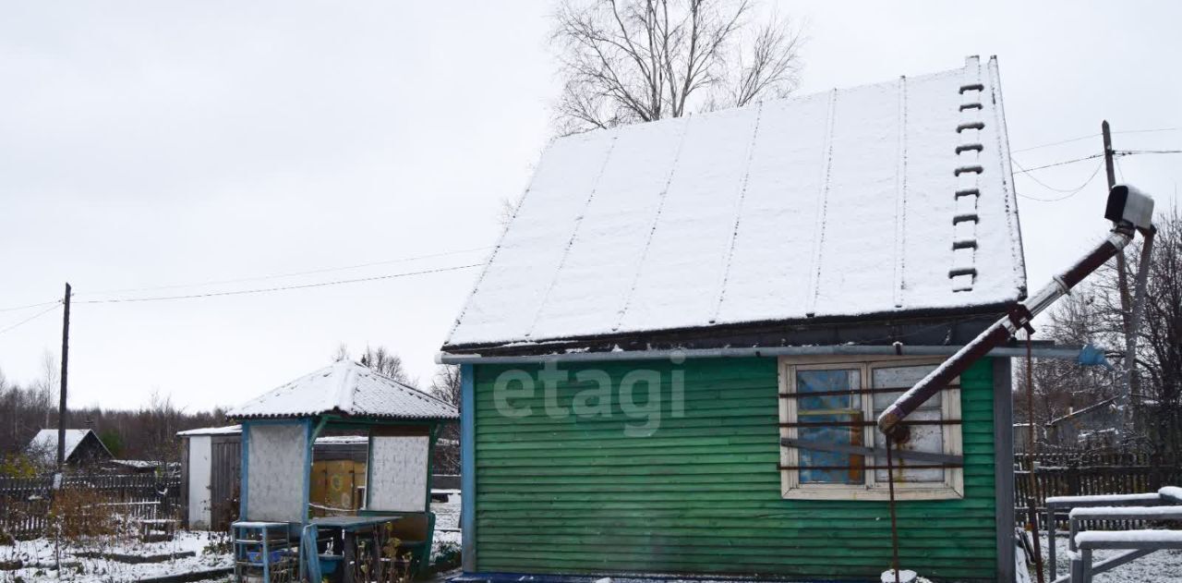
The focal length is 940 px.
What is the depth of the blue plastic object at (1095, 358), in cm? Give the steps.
Edges: (1076, 360), (1112, 366)
Actual span ≈ 29.9 cm
Apparent span = √((1112 - 1076)² + (366 - 360)²) = 36 px
Distance = focal length × actual span / apparent span = 940 × 29.9 / 36 = 780.7 cm
